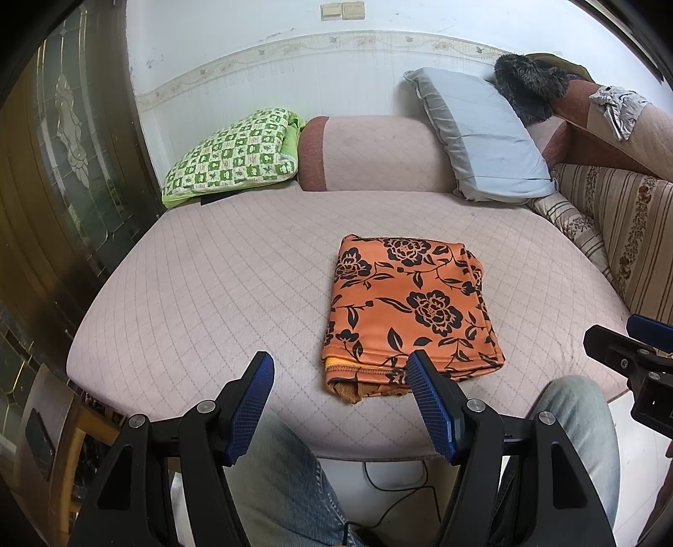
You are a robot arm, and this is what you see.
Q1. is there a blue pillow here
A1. Yes

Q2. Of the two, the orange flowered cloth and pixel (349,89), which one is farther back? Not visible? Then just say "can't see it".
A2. pixel (349,89)

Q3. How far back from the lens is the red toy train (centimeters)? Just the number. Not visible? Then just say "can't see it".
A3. can't see it

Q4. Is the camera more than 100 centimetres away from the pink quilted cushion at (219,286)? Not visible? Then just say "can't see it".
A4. No

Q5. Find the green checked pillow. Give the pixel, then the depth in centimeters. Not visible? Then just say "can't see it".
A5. (229,154), 72.8 centimetres

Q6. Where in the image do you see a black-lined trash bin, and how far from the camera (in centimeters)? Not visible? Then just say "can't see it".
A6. can't see it

